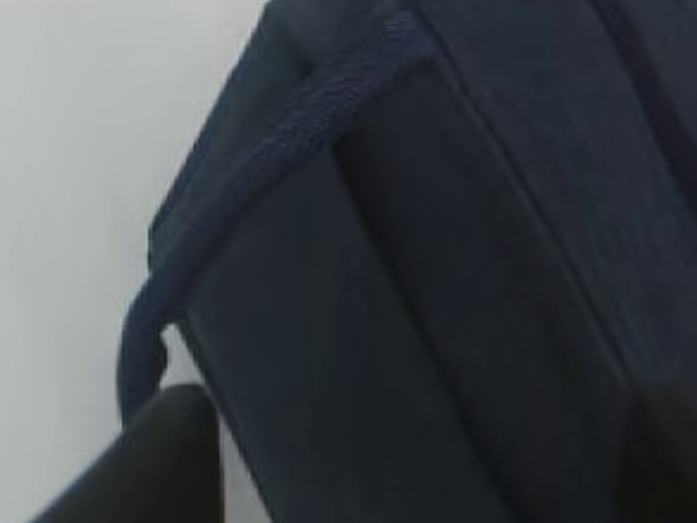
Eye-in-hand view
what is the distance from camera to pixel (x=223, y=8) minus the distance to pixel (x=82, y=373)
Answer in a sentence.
The distance from the camera to pixel (x=223, y=8) exceeds that to pixel (x=82, y=373) by 2.5 inches.
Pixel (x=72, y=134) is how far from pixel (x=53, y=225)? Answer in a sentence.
A straight line from pixel (x=53, y=225) to pixel (x=72, y=134) would be 1.5 inches long.
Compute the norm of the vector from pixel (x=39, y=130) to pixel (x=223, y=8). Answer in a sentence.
A string stretched from pixel (x=39, y=130) to pixel (x=223, y=8) would measure 3.5 inches.
